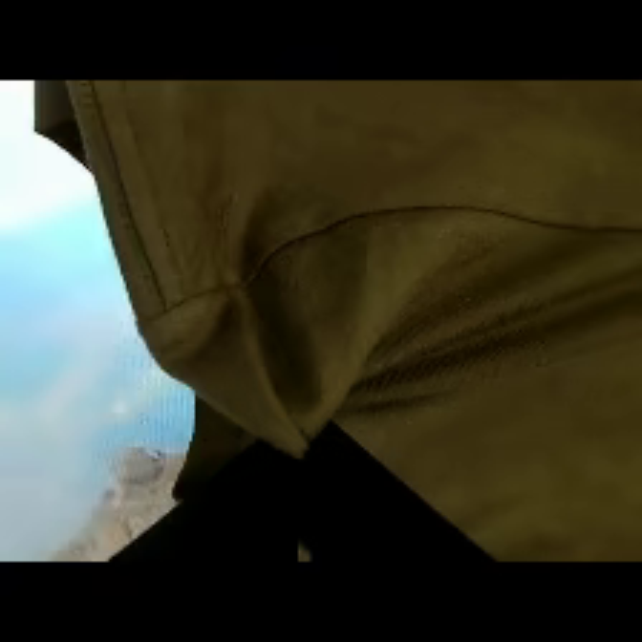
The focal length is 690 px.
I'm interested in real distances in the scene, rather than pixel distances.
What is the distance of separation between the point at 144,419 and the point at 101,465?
2.8cm

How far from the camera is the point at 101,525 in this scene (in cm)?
28.4

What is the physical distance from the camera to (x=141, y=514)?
0.926 ft

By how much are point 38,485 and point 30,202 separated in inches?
4.58

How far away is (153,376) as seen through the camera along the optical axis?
0.256 m

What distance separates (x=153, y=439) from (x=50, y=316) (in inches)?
2.43

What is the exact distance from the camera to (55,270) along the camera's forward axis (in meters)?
0.236

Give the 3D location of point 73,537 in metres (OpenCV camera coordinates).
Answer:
(-0.095, 0.086, 0.286)

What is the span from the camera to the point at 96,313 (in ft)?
0.798

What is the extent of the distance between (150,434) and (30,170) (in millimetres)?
106

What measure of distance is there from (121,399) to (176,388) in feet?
0.070

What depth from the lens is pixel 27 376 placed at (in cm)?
25.3

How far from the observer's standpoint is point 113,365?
0.253 metres

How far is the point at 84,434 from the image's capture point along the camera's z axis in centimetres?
26.5

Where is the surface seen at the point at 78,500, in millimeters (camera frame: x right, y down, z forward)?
(-90, 68, 279)

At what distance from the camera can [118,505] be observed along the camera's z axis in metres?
0.280

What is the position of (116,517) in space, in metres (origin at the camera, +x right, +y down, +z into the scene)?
(-0.076, 0.076, 0.283)

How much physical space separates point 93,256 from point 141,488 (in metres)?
0.099
